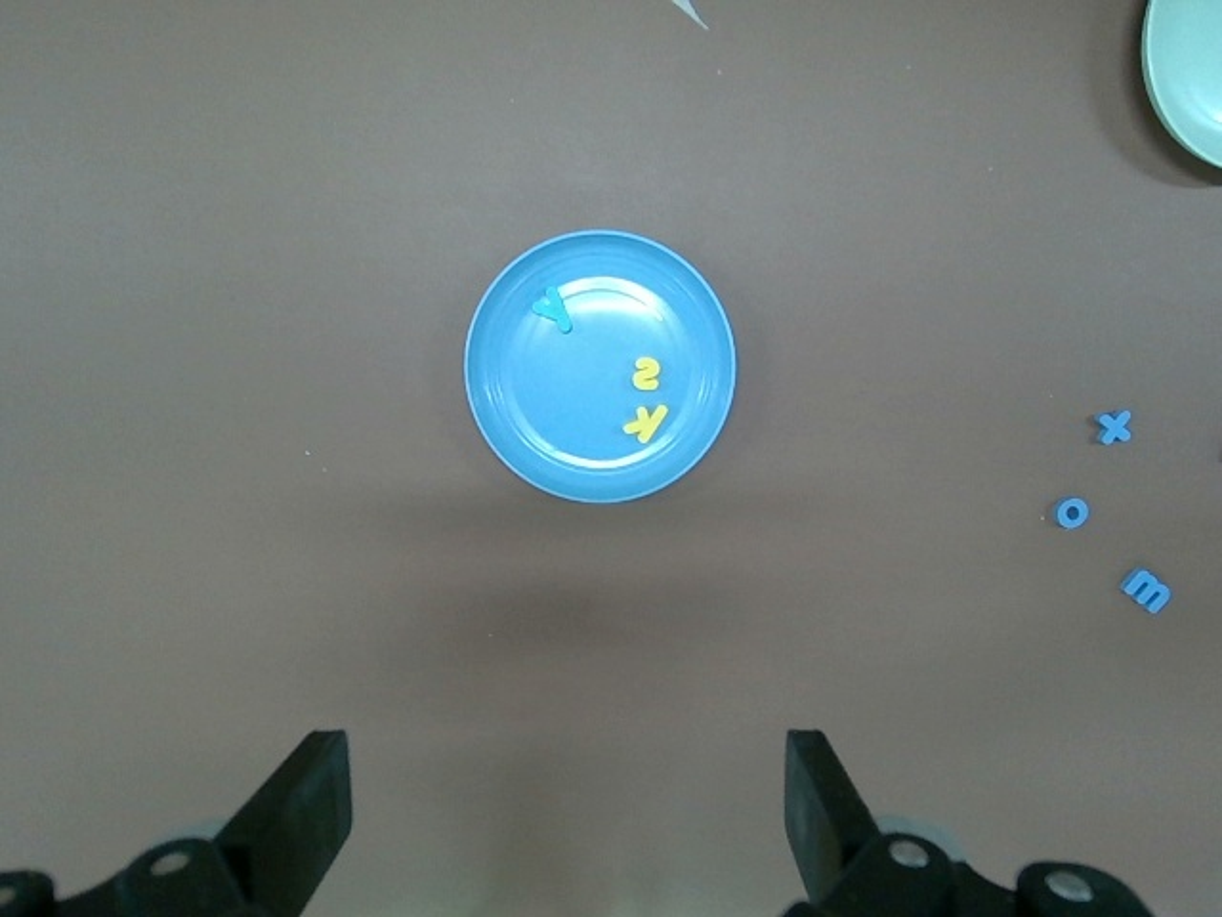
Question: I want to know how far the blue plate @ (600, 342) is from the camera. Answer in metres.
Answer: 0.553 metres.

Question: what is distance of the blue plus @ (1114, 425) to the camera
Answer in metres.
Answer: 0.576 metres.

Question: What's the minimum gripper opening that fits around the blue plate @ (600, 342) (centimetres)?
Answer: 19.5 centimetres.

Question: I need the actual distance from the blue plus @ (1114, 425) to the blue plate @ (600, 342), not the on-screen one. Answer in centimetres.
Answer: 40.7 centimetres.

